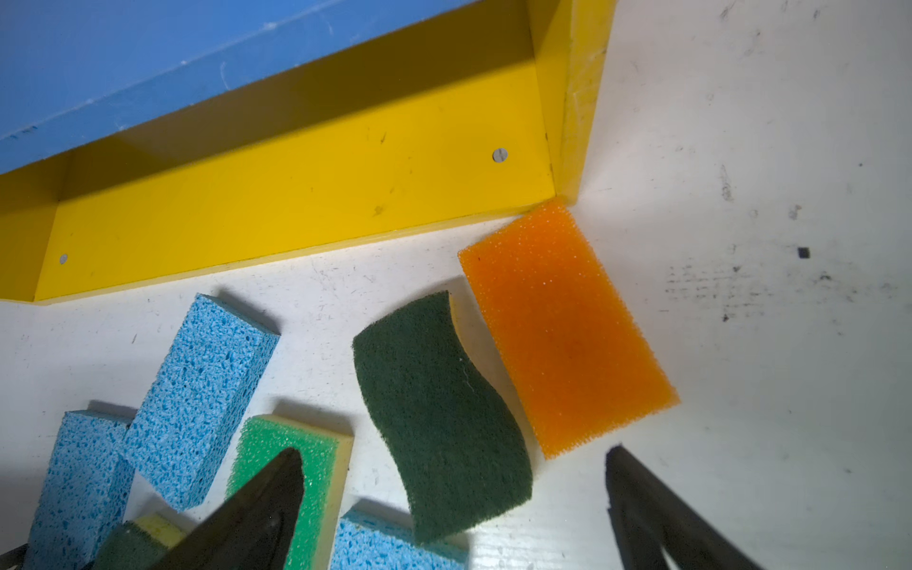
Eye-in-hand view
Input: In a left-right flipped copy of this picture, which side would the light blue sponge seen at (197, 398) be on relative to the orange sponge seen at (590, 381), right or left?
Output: right
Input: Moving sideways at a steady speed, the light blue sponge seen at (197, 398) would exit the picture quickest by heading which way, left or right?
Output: left
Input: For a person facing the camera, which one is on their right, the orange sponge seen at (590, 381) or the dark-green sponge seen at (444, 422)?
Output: the dark-green sponge
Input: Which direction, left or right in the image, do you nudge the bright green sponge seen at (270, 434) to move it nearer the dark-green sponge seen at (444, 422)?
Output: right
